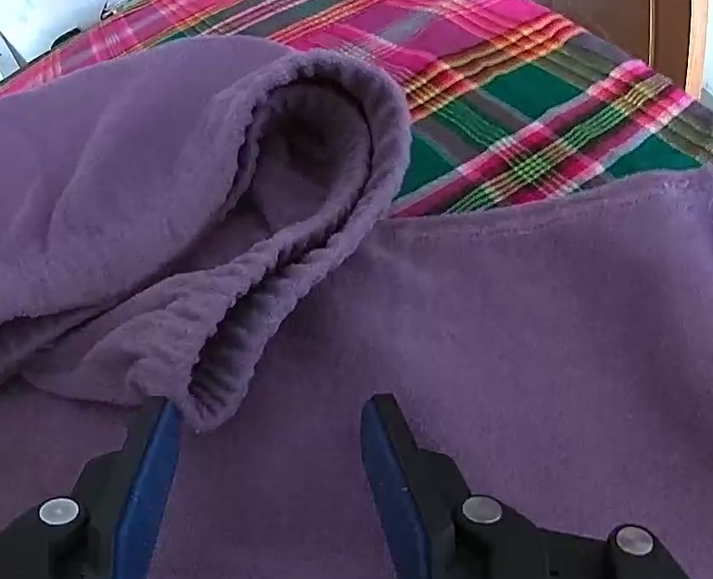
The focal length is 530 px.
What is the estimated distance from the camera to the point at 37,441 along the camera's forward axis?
14.6 cm

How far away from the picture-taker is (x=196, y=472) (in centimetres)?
13.5

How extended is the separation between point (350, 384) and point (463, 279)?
4.7 cm

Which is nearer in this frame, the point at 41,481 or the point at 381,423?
the point at 381,423

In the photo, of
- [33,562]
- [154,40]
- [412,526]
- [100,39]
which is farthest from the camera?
[100,39]

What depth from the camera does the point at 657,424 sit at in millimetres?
116

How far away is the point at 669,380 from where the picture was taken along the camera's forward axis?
12.0 cm

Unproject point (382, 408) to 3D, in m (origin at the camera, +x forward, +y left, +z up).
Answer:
(0.110, -0.006, -0.025)

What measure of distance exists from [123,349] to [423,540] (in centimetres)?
9.9

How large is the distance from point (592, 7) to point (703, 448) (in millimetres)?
1352

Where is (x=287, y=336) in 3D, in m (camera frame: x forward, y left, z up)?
(0.157, 0.020, -0.014)

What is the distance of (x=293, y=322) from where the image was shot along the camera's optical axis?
6.26 inches

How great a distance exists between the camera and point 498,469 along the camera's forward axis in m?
0.122

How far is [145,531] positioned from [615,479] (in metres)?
0.104

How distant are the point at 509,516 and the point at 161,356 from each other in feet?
0.300

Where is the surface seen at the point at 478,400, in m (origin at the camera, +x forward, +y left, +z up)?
(0.135, -0.033, -0.029)

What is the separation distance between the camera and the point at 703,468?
105 millimetres

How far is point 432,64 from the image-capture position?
0.243 meters

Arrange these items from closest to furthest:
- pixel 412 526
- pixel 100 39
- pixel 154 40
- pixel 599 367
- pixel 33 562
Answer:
pixel 33 562
pixel 412 526
pixel 599 367
pixel 154 40
pixel 100 39

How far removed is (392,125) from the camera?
155 millimetres

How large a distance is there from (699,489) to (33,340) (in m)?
0.201

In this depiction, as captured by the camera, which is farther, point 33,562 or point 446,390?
point 446,390

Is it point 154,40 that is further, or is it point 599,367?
point 154,40
